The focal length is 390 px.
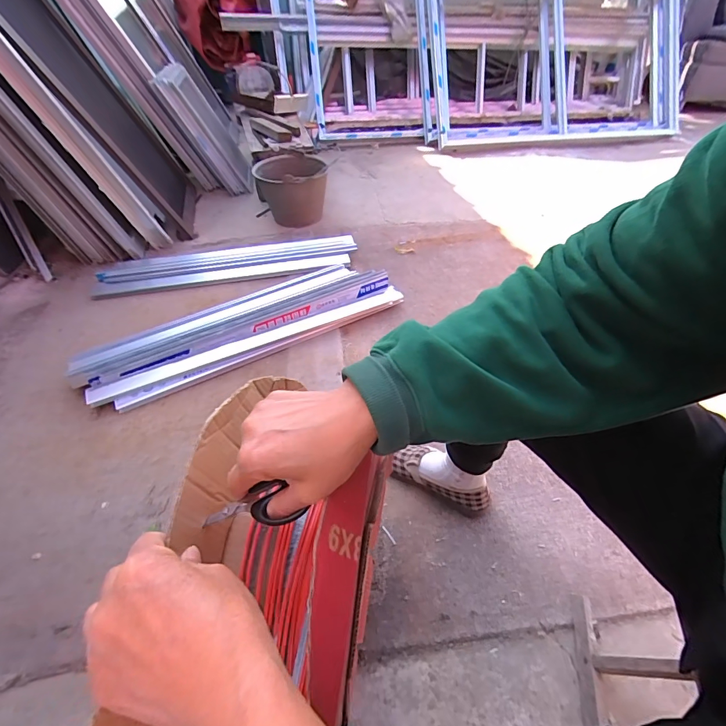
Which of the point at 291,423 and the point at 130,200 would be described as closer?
the point at 291,423

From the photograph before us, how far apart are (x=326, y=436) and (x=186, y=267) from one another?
51.91 inches

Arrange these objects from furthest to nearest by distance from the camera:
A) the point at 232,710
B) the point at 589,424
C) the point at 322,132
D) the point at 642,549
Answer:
the point at 322,132, the point at 642,549, the point at 589,424, the point at 232,710

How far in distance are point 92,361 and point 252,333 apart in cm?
40.3

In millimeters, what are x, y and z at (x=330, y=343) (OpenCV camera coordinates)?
(-94, -56, 1120)

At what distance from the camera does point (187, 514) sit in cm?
30.9

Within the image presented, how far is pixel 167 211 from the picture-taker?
1574mm

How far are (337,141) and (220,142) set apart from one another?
74.0 cm

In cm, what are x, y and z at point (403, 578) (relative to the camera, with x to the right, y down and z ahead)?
(7.2, 38.0, 68.9)

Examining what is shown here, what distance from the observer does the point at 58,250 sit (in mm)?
1488

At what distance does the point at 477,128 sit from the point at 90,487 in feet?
8.614

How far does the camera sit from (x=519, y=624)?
2.090ft

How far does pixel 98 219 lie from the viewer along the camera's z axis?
1407 mm

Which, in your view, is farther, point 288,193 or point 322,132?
point 322,132

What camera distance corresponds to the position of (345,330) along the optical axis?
45.52 inches

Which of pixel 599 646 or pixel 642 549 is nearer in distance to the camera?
pixel 642 549

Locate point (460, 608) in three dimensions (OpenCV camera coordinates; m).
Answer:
(0.163, 0.410, 0.655)

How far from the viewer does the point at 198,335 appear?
1053 millimetres

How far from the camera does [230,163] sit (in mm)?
2019

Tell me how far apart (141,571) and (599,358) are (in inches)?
13.79

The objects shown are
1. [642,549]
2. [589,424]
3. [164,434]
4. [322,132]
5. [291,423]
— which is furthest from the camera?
[322,132]

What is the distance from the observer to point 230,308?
115.3 cm

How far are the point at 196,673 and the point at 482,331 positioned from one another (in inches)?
11.03
